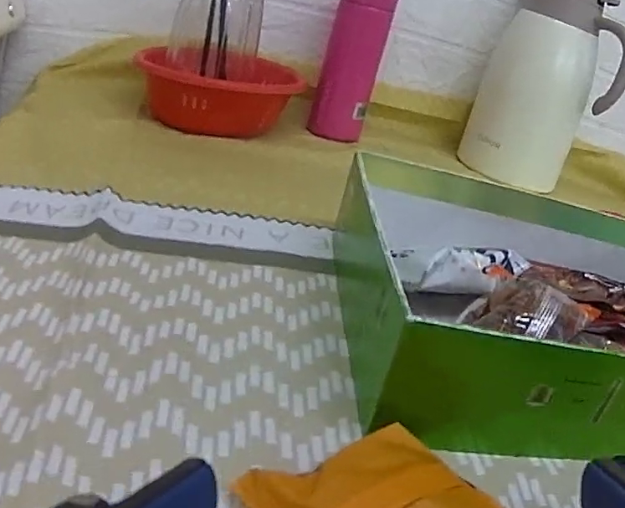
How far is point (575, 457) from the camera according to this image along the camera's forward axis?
0.287 metres

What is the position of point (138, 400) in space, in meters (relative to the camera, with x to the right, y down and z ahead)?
(-0.079, 0.063, 0.266)

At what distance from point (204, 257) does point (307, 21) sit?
0.441m

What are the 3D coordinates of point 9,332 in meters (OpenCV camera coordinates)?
(-0.154, 0.035, 0.285)

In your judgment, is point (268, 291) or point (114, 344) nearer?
point (114, 344)

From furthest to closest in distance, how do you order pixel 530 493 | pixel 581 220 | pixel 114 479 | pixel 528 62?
pixel 528 62 > pixel 581 220 > pixel 530 493 > pixel 114 479

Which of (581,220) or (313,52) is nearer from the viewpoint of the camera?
(581,220)

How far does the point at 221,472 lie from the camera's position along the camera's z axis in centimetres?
24.0

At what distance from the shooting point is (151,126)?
602mm

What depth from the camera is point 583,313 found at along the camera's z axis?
1.054ft

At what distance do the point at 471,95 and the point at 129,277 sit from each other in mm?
580

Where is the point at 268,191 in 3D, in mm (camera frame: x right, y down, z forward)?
(-36, -52, 513)

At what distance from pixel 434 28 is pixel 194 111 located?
339 mm

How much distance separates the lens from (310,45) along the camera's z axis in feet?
2.429

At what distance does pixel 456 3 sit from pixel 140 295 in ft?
1.908

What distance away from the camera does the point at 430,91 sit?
2.563 ft

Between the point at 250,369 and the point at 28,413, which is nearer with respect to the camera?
the point at 28,413

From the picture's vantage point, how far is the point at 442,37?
2.459 ft

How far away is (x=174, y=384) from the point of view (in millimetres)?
280

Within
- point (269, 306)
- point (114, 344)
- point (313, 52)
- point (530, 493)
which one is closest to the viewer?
point (530, 493)

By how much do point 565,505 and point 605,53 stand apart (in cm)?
71.4

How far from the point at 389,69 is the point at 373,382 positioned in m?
0.574

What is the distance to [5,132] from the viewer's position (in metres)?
0.512
